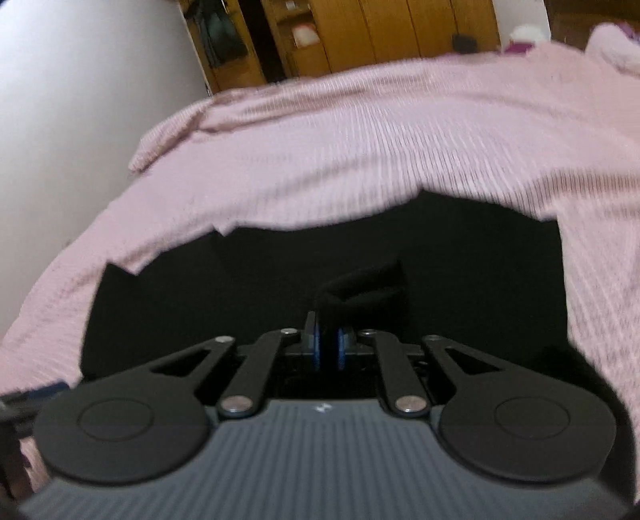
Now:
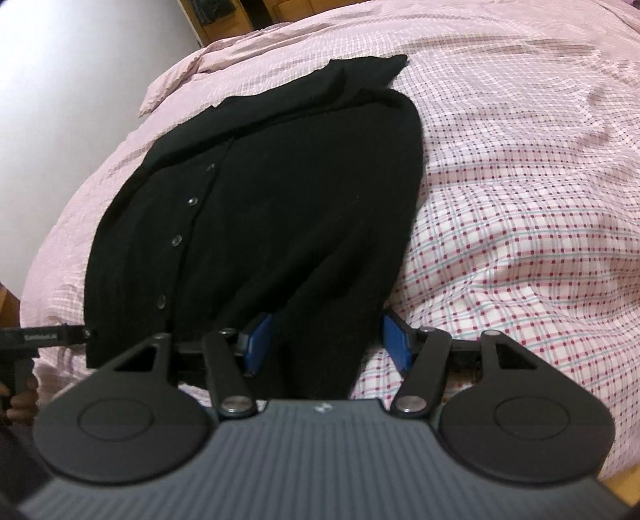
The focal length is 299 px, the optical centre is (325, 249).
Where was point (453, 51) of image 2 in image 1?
[604, 210]
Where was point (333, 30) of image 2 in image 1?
[373, 99]
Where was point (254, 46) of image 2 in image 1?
[269, 106]
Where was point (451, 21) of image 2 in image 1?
[544, 118]
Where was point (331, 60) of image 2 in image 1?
[422, 189]
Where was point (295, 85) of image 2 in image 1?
[370, 244]
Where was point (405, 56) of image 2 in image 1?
[558, 223]
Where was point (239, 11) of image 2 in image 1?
[251, 57]
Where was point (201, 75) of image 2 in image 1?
[202, 134]
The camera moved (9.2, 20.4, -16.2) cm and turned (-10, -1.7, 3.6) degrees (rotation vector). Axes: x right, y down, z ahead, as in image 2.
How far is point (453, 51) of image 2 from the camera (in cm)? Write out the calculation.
In image 1: (604, 210)
Lens distortion: too large to triangulate
Depth by eye ~ 33.9 cm
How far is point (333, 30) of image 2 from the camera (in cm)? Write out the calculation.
In image 1: (373, 99)
Lens distortion: too large to triangulate
Depth by eye ~ 78.1 cm
